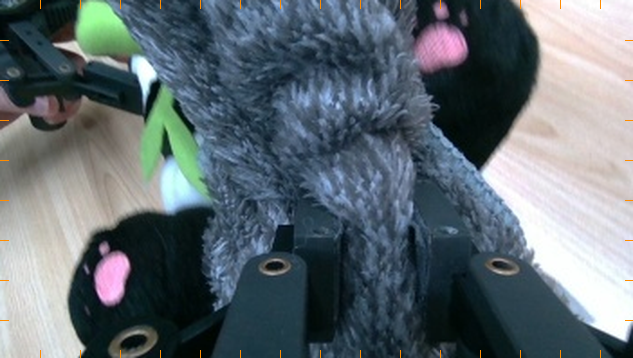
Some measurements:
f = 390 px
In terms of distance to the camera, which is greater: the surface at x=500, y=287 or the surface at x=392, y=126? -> the surface at x=392, y=126
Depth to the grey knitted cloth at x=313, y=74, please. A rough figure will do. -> 8 cm
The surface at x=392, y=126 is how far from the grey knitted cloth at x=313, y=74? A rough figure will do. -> 2 cm
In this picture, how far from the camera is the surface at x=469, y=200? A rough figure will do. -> 9 cm
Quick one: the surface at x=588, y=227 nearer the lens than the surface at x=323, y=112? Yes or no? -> no
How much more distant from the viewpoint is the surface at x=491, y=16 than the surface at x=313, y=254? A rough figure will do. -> 3 cm
